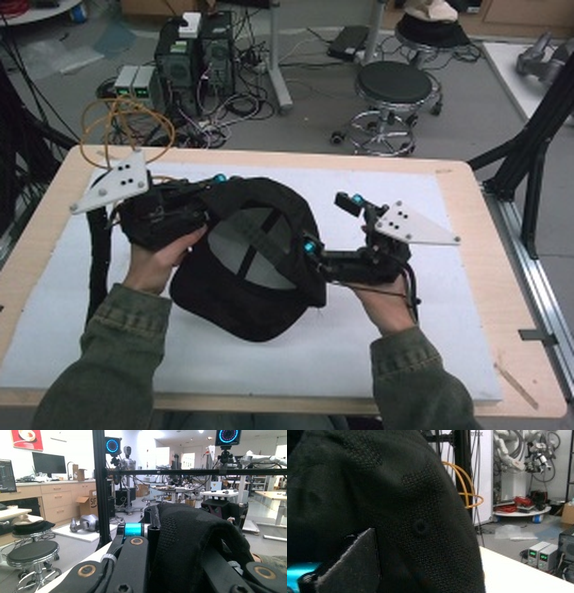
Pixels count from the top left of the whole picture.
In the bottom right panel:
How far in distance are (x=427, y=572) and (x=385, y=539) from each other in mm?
28

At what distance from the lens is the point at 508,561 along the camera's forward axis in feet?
1.859

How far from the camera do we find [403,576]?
0.121 metres

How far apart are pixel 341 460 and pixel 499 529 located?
8.656ft

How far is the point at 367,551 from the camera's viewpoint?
0.089 metres

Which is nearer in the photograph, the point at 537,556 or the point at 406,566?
the point at 406,566

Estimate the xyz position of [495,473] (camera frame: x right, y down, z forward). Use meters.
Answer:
(0.866, -0.505, 3.022)

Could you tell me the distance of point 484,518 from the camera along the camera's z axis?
239.2 centimetres

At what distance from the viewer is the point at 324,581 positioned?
61mm

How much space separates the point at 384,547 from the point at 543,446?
3.168 metres

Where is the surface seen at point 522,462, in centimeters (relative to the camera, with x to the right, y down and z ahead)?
(113.1, -60.2, 278.6)

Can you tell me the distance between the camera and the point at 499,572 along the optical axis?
52.1 centimetres

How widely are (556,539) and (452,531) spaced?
2448mm

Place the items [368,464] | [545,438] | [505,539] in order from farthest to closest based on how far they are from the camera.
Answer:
[545,438], [505,539], [368,464]

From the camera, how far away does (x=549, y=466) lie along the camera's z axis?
275.6 cm

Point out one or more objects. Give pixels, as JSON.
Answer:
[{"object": "cap", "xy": [388, 508]}]

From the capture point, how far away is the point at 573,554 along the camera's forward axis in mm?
1389

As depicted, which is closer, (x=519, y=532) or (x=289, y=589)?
(x=289, y=589)
